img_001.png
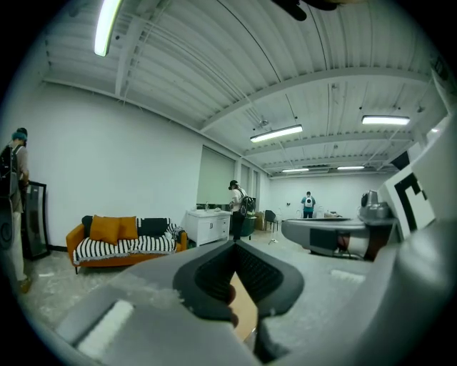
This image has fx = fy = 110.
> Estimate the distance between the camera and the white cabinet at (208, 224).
Roughly 7.1 ft.
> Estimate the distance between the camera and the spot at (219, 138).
It's 9.8 ft away.
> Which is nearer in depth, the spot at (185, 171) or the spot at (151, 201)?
Going with the spot at (151, 201).
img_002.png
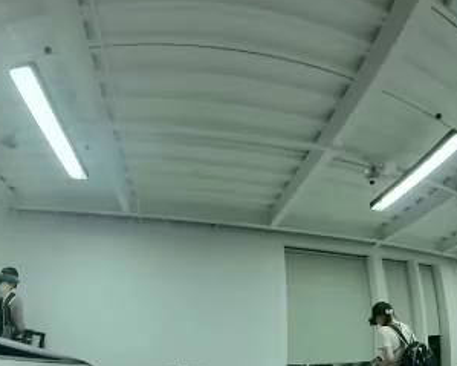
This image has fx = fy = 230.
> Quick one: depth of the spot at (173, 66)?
About 5.6 ft.
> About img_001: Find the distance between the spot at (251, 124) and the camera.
Around 7.8 ft.
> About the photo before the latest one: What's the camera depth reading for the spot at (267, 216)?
That's 12.2 ft.
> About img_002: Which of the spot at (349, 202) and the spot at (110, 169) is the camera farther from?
It would be the spot at (349, 202).
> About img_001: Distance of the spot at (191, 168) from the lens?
It's about 8.2 ft away.
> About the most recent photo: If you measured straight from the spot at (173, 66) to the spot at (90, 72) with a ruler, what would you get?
roughly 2.1 ft
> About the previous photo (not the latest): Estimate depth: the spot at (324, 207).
About 13.1 ft.
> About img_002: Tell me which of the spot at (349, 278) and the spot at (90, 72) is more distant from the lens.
The spot at (349, 278) sits farther back.
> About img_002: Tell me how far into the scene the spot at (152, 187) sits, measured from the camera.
About 9.3 ft from the camera.
